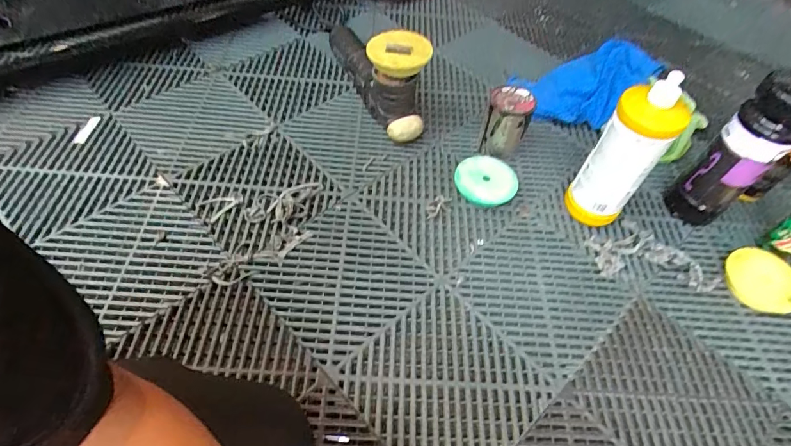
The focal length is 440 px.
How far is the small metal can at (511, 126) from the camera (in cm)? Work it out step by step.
Edges: (517, 86), (501, 158)
Real size ≈ 12.7 cm
Apparent size = sqrt((517 - 501)^2 + (158 - 86)^2) = 74 px
Distance from the camera = focal length * real size / apparent size = 440 * 12.7 / 74 = 75.5 cm
